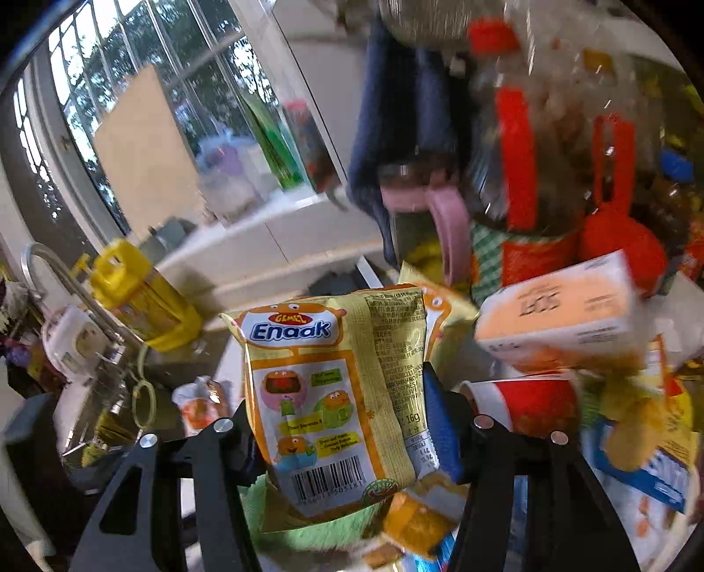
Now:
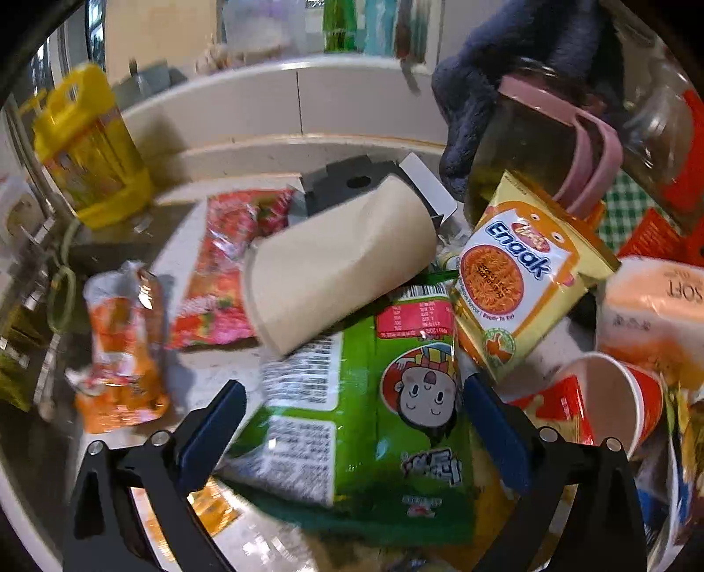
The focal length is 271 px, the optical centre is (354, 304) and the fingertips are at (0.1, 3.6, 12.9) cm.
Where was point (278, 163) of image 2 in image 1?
[280, 288]
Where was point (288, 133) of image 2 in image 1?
[278, 266]
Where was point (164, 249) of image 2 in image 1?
[220, 364]
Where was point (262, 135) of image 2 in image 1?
[262, 271]
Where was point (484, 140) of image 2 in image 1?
[393, 234]
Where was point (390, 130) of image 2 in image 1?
[343, 243]
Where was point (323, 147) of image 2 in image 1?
[304, 270]
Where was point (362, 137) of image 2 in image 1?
[327, 253]
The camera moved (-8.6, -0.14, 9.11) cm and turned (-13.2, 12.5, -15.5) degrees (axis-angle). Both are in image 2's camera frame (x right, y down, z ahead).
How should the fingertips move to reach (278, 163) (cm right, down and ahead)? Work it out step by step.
Match in image 1: (280, 288)
Lens distortion: too large to triangulate
Depth ≈ 23.9 cm
Right of the camera ≈ -7.7 cm
Down from the camera ≈ -14.3 cm
Offset = (right, down, depth) - fingertips = (-7.7, -14.3, 23.9) - (0.1, 3.6, 12.9) = (-7.8, -17.9, 11.0) cm
Between the fingers? no
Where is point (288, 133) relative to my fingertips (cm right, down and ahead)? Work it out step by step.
Match in image 1: (278, 266)
Lens distortion: too large to triangulate
Depth ≈ 22.2 cm
Right of the camera ≈ -6.5 cm
Down from the camera ≈ -16.8 cm
Offset = (right, down, depth) - fingertips = (-6.5, -16.8, 22.2) - (0.1, 3.6, 12.9) = (-6.6, -20.4, 9.3) cm
Between the fingers? no
